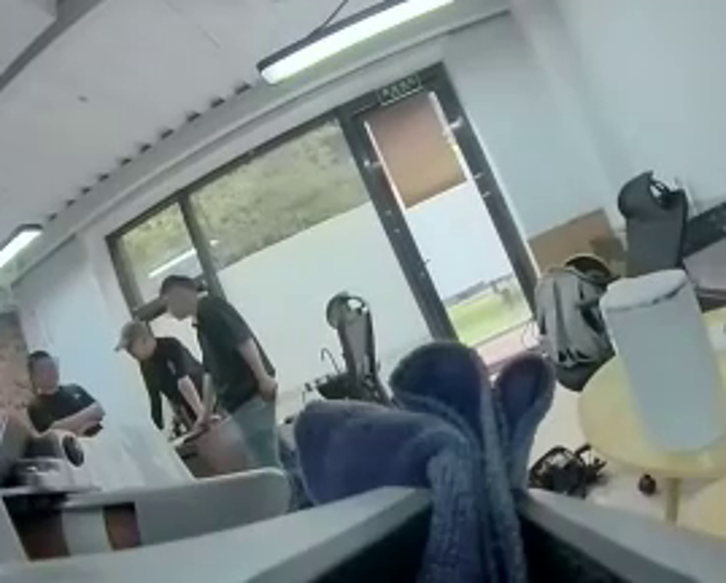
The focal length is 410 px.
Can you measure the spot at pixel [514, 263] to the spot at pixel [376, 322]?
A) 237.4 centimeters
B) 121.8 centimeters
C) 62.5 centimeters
B

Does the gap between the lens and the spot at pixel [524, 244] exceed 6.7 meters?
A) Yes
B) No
B

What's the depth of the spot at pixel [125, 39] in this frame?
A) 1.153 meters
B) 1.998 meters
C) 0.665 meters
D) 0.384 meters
B

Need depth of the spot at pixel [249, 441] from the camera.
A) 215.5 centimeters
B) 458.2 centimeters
A

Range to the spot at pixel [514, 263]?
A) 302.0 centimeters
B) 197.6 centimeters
A

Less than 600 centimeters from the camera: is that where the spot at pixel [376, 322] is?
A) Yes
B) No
A

